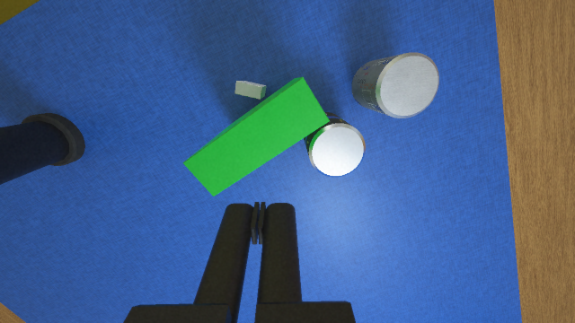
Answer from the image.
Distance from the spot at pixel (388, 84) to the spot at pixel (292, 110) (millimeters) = 141
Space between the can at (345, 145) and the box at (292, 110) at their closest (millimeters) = 24
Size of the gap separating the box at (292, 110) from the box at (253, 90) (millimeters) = 5
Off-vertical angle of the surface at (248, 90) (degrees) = 90
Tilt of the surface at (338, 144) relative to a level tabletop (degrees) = 0
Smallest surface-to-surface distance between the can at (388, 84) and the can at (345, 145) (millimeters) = 36
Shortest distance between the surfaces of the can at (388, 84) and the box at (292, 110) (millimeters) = 71
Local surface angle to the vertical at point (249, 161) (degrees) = 90
